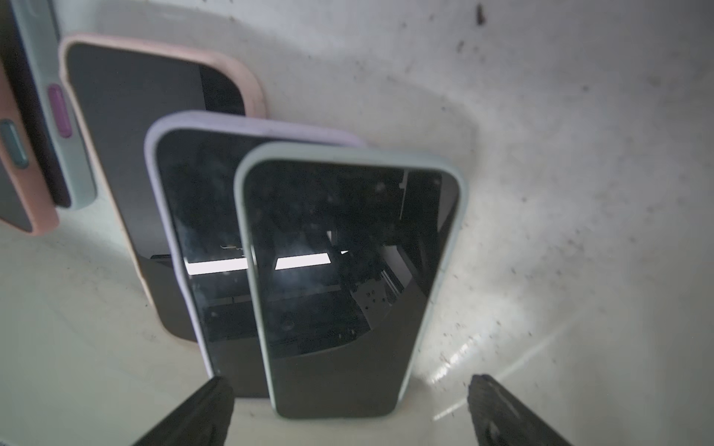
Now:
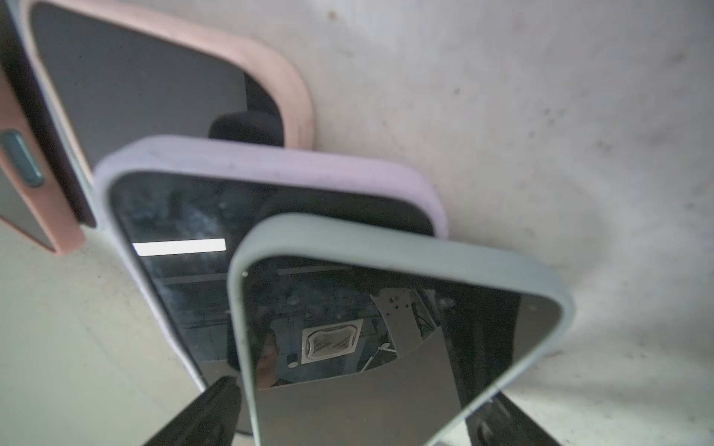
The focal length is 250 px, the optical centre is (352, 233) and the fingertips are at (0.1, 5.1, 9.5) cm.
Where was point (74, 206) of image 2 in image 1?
[52, 187]
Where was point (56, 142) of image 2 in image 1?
[44, 133]
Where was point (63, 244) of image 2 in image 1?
[40, 222]
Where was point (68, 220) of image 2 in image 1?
[46, 202]
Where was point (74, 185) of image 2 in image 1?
[54, 169]
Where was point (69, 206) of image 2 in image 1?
[48, 188]
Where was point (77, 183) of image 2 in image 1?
[57, 167]
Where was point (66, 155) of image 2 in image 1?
[52, 143]
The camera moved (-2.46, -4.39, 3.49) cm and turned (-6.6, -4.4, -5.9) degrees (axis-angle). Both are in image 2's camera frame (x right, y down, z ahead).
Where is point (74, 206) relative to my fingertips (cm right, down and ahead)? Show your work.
In image 1: (52, 187)
Lens distortion: small
Corrected for the turn = (52, 187) rotated by (6.6, 4.4, 5.9) degrees = (93, 133)
Disparity in y = 133 − 206 = -73 px
Pixels from centre = 133 − 233 = -100 px
Depth = (focal length × move down − pixels from centre × move ahead) / disparity = (250 × (-4.39) − (-100) × 3.49) / (-73) = (-1097.5 − (-349)) / (-73) = -748.5 / (-73) = 10.3 cm
Right of the camera = (x − centre x) × depth / focal length = (74 − 352) × 10.3 / 250 = -11.5 cm
Down from the camera = (y − centre y) × depth / focal length = (206 − 233) × 10.3 / 250 = -1.1 cm
Offset = (right, down, depth) − fingertips = (-11.5, -1.1, 10.3) − (0.1, 5.1, 9.5) = (-11.6, -6.2, 0.8) cm
Between the fingers? no
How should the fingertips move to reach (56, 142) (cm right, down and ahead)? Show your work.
In image 1: (44, 133)
Lens distortion: small
Corrected for the turn = (44, 133) rotated by (6.6, 4.4, 5.9) degrees = (85, 78)
Disparity in y = 78 − 142 = -64 px
Pixels from centre = 78 − 233 = -155 px
Depth = (focal length × move down − pixels from centre × move ahead) / disparity = (250 × (-4.39) − (-155) × 3.49) / (-64) = (-1097.5 − (-540.95)) / (-64) = -556.55 / (-64) = 8.7 cm
Right of the camera ≈ -10.3 cm
Down from the camera ≈ -3.0 cm
Offset = (right, down, depth) − fingertips = (-10.3, -3.0, 8.7) − (0.1, 5.1, 9.5) = (-10.4, -8.1, -0.8) cm
Between the fingers? no
